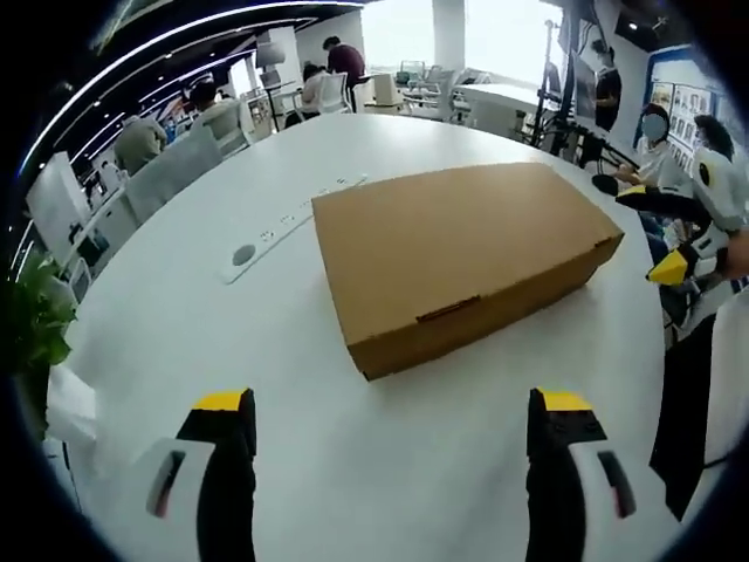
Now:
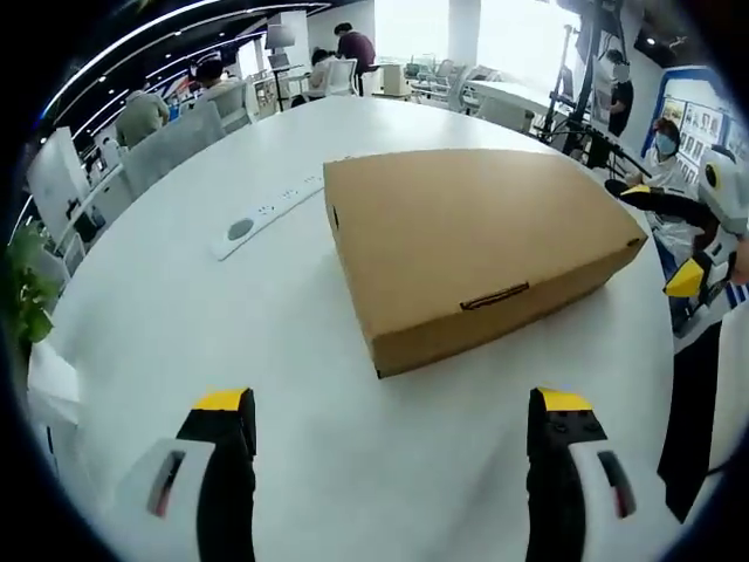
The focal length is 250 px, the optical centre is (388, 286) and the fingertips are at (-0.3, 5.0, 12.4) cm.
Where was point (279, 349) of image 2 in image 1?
[280, 361]
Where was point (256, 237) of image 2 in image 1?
[260, 261]
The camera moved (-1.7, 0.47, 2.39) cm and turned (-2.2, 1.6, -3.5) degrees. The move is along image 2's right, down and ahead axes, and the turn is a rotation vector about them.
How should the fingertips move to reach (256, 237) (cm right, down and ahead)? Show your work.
Match in image 1: (260, 261)
Lens distortion: too large to triangulate
Depth ≈ 27.2 cm
Right of the camera ≈ -16.2 cm
Down from the camera ≈ -6.1 cm
From the fingertips = (right, down, depth) − fingertips = (-16.2, -6.1, 27.2) − (-0.3, 5.0, 12.4) = (-15.9, -11.1, 14.8) cm
Would closing now pinch that exact spot? no
